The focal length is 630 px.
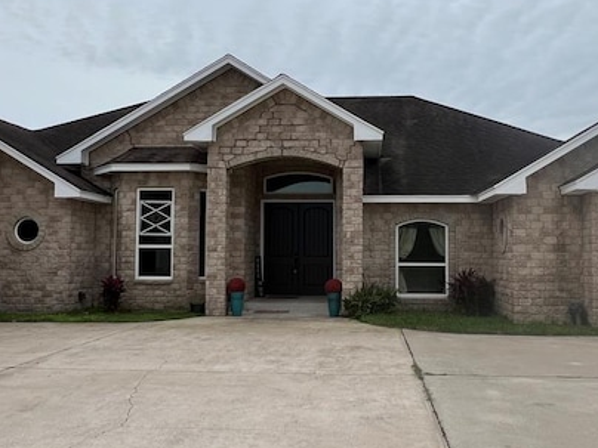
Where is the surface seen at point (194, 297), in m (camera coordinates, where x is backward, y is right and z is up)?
(-15.67, -2.56, -1.82)

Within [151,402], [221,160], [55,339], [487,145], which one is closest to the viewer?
[151,402]

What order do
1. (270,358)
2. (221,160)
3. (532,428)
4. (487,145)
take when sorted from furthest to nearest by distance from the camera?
1. (487,145)
2. (221,160)
3. (270,358)
4. (532,428)

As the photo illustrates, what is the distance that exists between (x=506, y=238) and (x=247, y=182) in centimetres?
664

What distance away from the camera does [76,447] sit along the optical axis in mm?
5314

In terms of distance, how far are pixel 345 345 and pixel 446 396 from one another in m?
3.62

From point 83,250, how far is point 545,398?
11946 mm

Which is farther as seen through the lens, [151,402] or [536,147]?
[536,147]

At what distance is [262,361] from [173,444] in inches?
144

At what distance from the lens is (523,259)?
1317 cm

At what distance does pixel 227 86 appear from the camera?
17.1 metres

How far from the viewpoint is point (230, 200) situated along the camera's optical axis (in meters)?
15.5

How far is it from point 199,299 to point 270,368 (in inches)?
296

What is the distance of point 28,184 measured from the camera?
1518cm

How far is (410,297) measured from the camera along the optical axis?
15.3 metres

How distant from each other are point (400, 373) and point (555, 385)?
1886 millimetres

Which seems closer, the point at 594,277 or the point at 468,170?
the point at 594,277

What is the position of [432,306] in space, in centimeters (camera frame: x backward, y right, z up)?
(-1528, 328, -203)

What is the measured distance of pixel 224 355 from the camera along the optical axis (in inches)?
372

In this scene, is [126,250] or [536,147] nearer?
[126,250]

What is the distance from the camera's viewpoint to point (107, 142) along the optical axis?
55.8ft

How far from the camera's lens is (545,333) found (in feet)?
38.8

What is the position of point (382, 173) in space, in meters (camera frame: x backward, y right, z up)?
(-16.26, 2.18, 1.31)
